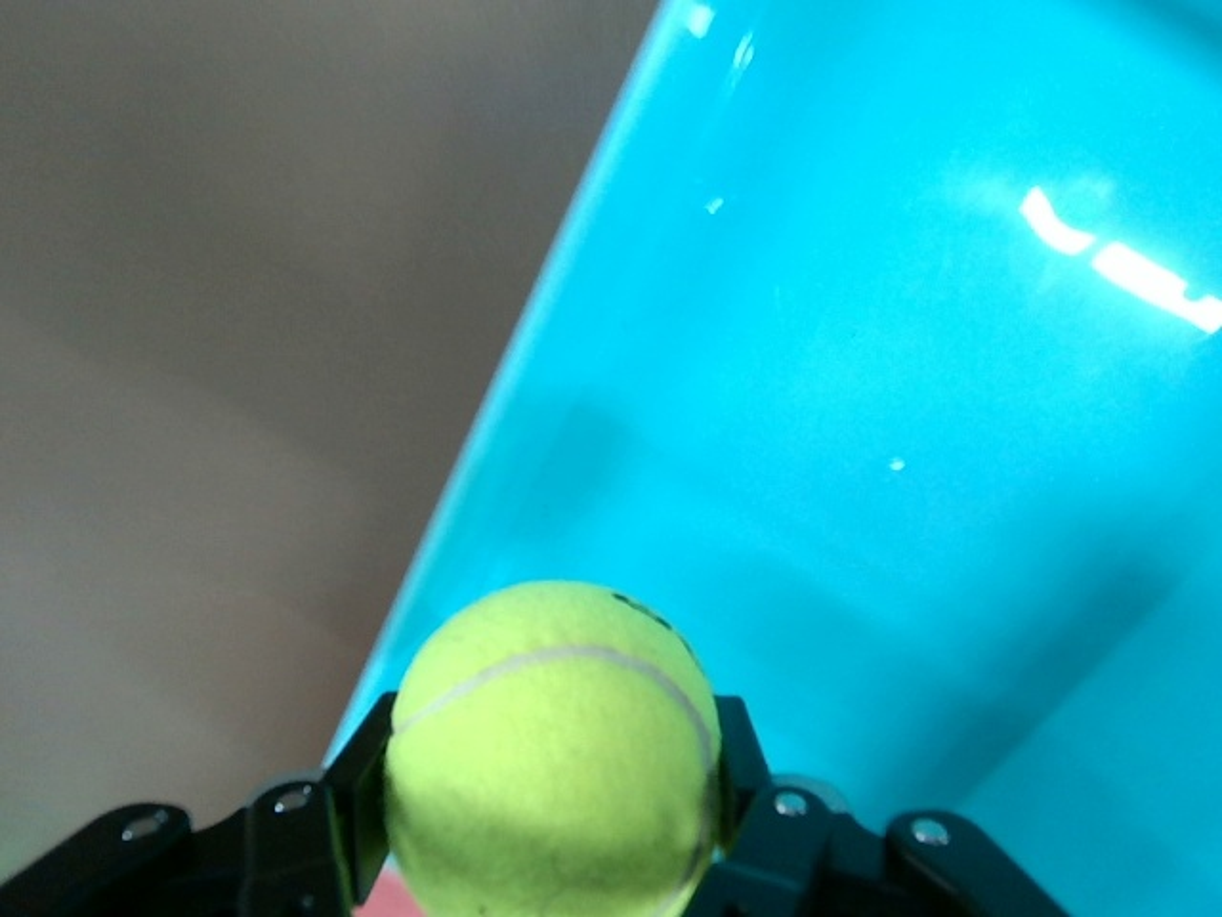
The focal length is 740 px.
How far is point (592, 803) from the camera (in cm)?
11.7
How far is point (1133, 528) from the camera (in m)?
0.259
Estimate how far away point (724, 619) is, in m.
0.296
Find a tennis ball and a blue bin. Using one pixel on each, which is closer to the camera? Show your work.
Tennis ball: at (554, 753), depth ≈ 11.9 cm
Blue bin: at (860, 383), depth ≈ 25.5 cm
Depths: 11.9 < 25.5
Closer to the camera: tennis ball
